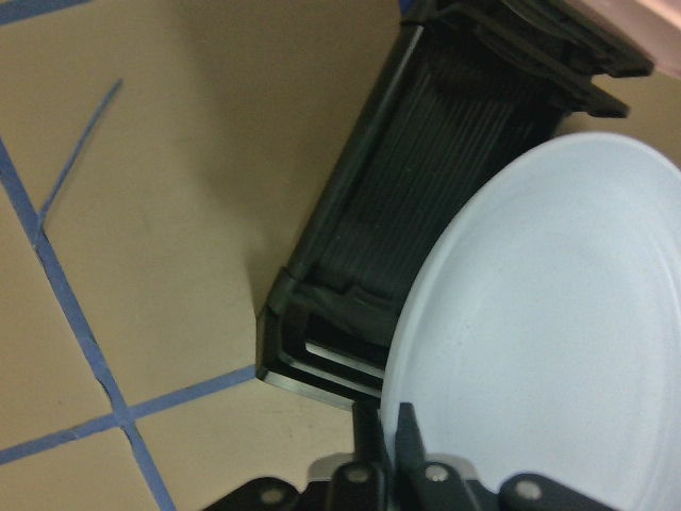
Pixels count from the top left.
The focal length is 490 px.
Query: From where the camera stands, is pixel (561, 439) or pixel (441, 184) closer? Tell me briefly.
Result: Of the two, pixel (561, 439) and pixel (441, 184), the one nearest the camera is pixel (561, 439).
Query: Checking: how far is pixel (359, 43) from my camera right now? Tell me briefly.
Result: From where the picture was taken, pixel (359, 43) is about 0.283 m away.
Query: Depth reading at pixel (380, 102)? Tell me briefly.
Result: From where the picture was taken, pixel (380, 102) is about 0.277 m away.
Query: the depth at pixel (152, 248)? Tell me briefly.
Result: In this image, the depth of pixel (152, 248) is roughly 0.291 m.
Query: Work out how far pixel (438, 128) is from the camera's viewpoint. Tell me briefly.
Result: From the lens, pixel (438, 128) is about 0.287 m away.
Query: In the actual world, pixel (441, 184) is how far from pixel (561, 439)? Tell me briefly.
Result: The distance from pixel (441, 184) to pixel (561, 439) is 0.152 m.
